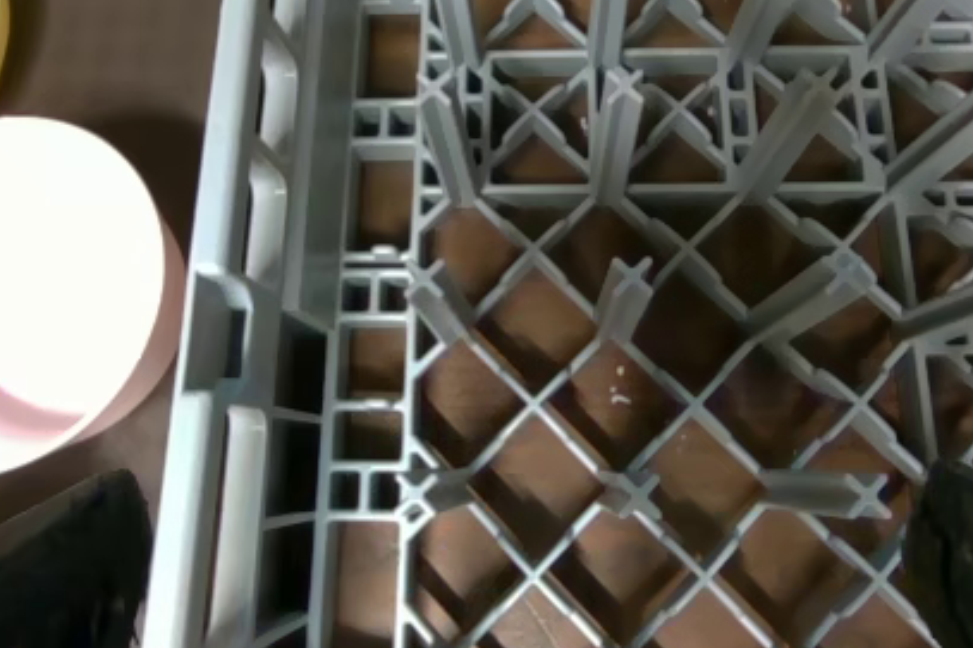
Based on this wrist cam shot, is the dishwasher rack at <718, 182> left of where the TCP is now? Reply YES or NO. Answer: NO
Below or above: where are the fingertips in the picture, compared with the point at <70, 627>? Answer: above
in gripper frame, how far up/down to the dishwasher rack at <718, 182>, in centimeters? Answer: down by 2.6 centimeters
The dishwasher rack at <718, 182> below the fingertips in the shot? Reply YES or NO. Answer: NO
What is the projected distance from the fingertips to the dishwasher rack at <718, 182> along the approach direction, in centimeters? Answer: ~20.1 centimeters
